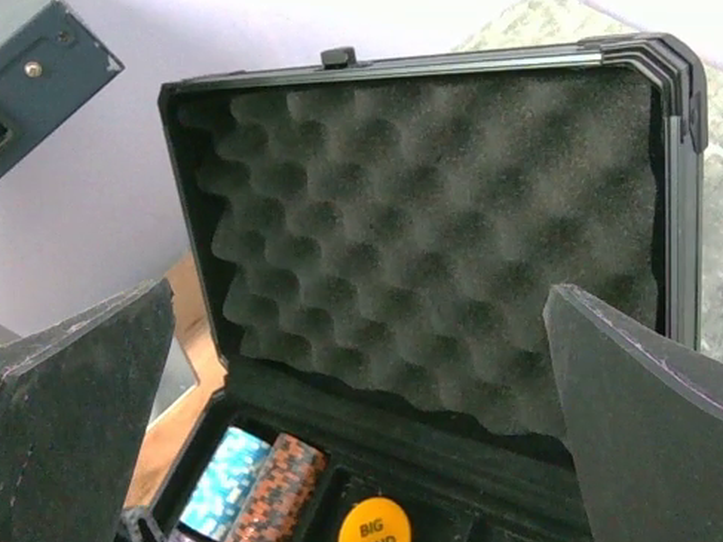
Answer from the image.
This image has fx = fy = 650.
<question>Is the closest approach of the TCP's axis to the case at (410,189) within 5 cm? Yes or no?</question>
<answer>No</answer>
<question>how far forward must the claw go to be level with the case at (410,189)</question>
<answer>Approx. 0.148 m</answer>
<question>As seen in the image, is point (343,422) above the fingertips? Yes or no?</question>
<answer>No</answer>
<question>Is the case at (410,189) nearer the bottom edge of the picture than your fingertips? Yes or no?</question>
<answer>No</answer>
